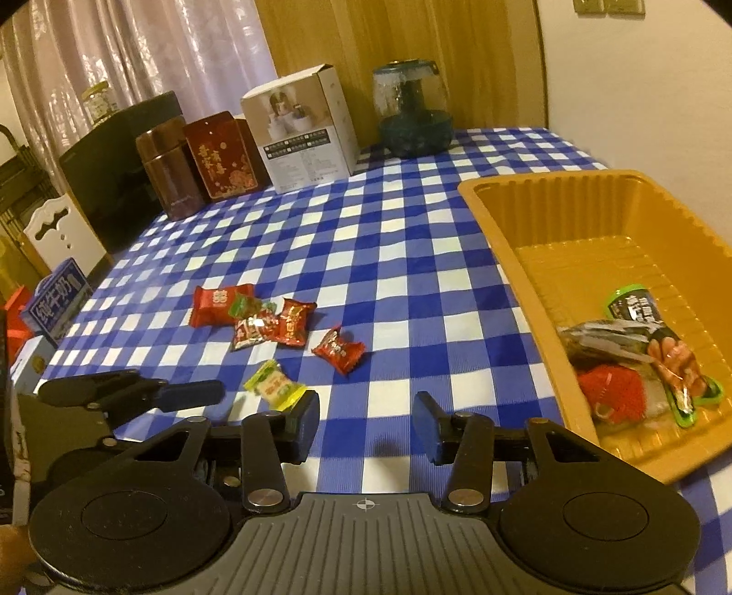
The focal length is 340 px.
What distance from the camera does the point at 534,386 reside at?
0.199 meters

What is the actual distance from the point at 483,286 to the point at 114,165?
0.946 meters

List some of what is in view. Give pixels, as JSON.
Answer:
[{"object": "glass jar", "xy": [412, 110]}]

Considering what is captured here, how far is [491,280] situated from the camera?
27.9 cm

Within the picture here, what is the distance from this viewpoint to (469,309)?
0.261 m

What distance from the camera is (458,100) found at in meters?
0.541

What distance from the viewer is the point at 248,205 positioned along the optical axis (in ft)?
1.793

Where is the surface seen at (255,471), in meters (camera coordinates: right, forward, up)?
(-0.023, 0.065, -0.033)

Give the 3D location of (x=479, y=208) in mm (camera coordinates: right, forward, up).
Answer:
(89, 244, 84)

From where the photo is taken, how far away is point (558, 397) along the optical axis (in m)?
0.126

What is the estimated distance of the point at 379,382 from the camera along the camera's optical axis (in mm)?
233

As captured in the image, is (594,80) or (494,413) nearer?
(494,413)

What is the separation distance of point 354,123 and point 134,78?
4.465 feet

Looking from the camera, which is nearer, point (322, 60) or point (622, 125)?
point (622, 125)

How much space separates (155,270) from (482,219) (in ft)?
1.530

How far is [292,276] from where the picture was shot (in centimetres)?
35.3

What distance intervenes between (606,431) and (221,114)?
0.641 m

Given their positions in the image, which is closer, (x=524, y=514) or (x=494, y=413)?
(x=524, y=514)
